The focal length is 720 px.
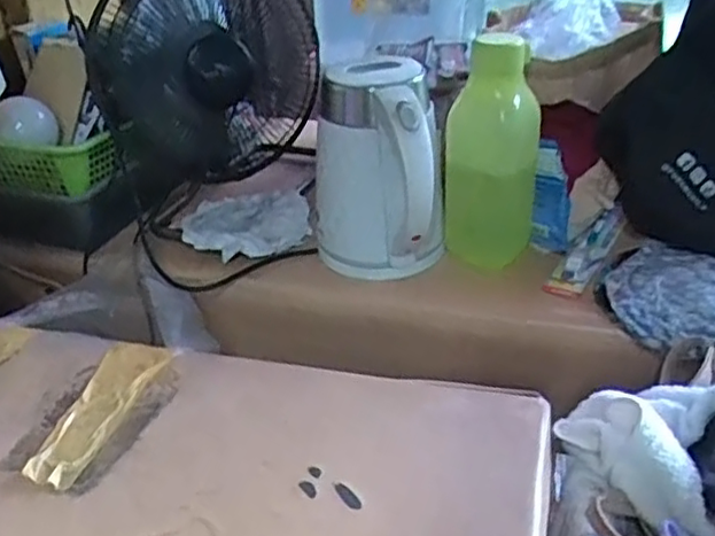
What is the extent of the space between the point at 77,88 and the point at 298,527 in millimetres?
675

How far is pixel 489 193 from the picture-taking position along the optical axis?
0.815m

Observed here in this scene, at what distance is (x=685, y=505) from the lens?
54.6 centimetres

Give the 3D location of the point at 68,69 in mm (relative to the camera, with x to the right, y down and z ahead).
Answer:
(-374, -257, 932)

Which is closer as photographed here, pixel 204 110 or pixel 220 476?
pixel 220 476

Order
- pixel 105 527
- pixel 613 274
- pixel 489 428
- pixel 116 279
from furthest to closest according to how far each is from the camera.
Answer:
pixel 116 279, pixel 613 274, pixel 489 428, pixel 105 527

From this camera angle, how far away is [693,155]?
76.2 centimetres

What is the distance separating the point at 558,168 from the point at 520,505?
38.5 centimetres

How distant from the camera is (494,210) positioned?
2.744 feet

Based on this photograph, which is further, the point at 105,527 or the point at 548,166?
the point at 548,166

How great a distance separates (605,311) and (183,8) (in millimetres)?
789

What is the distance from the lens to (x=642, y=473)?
0.552 meters

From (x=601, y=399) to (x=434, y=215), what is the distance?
0.809 feet

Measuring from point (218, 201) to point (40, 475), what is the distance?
0.486 metres

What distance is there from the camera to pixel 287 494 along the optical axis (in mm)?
535

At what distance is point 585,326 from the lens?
2.397 feet

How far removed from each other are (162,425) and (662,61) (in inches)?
24.63

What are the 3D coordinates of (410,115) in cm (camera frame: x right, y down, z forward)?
(5.0, -14.5, 68.6)

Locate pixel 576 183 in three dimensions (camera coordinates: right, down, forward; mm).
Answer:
(242, -94, 802)

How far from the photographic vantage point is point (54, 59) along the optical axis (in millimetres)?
936

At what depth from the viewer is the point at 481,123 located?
28.63 inches

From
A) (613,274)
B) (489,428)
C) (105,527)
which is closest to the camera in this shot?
(105,527)

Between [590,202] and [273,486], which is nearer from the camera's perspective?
[273,486]
